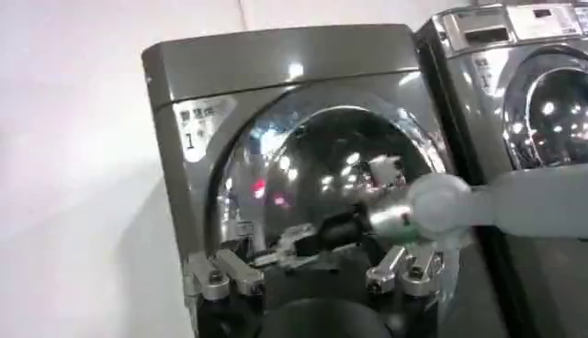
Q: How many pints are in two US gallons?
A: There are 16 pints in two US gallons.
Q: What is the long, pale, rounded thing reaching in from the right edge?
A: A robot arm
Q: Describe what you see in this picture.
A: A robot arm and gripper are in front of a dark grey front-loading laundry machine, with a similar machine to its right and a pale wall to the left.
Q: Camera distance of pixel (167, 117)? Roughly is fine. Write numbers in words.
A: Fifty-eight centimetres.
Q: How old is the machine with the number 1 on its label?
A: Can't tell from the photo
